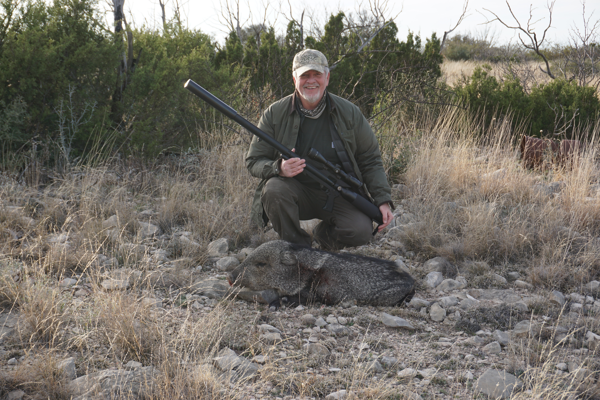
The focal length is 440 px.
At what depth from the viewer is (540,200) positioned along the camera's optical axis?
16.9ft

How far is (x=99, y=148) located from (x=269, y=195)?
326 centimetres

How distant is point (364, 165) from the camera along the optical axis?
13.9 feet

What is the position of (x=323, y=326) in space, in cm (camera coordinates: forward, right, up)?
(302, 16, -86)

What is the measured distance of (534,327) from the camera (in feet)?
9.31

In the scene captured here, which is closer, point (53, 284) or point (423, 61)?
point (53, 284)

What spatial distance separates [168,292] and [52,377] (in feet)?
4.13

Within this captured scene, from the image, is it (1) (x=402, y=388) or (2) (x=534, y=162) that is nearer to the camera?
(1) (x=402, y=388)

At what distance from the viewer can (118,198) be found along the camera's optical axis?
16.0 feet

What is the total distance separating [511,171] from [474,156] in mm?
852

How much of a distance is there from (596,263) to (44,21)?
6.91 meters

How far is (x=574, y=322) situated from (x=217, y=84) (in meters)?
6.39

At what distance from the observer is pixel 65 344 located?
2549 mm

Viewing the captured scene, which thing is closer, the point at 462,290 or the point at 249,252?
the point at 462,290

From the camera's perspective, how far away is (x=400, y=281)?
334cm

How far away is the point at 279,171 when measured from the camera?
3891 millimetres

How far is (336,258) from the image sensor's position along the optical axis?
11.2ft

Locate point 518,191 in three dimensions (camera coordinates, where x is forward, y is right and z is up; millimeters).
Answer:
(5402, 2665, 98)

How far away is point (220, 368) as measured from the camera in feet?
7.90

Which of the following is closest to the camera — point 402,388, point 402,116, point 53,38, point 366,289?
point 402,388

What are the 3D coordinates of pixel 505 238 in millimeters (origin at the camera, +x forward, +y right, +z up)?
(4141, 1923, -356)

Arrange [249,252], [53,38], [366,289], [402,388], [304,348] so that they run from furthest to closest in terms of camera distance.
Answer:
[53,38] > [249,252] > [366,289] > [304,348] > [402,388]

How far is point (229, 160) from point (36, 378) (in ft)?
13.6
